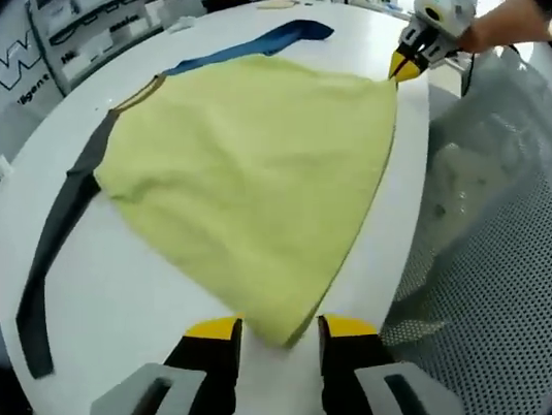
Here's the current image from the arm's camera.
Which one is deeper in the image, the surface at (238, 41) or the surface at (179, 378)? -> The surface at (238, 41)
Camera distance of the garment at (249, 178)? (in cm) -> 19.7 cm
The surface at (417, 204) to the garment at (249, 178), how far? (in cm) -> 16.2 cm
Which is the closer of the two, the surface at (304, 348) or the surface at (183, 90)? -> The surface at (304, 348)
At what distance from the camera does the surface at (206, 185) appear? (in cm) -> 19.5 cm
